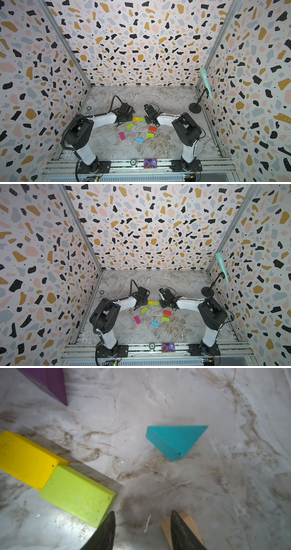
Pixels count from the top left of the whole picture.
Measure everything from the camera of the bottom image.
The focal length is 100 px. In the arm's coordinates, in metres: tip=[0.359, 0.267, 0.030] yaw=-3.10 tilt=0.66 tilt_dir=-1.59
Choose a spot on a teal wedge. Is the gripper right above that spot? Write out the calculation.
Teal wedge: at (175, 440)
Spot straight below the gripper: (143, 512)
Offset right in the picture ≈ 0.027 m
Offset up in the picture ≈ 0.064 m
Picture right, in the arm's axes = (cos(yaw), sin(yaw)) = (cos(-3.10), sin(-3.10)) = (-0.999, -0.042)
Picture up, in the arm's axes = (-sin(yaw), cos(yaw)) = (0.042, -0.999)
Move = offset right × picture right + offset up × picture up = 0.027 × (-0.999, -0.042) + 0.064 × (0.042, -0.999) = (-0.024, -0.065) m
Target = tip + move = (0.359, 0.267) + (-0.024, -0.065) = (0.335, 0.202) m
Distance to move = √((-0.024)² + (-0.065)²) = 0.069 m
Lined up (within 0.02 m)? 0.069 ≥ 0.02, so no
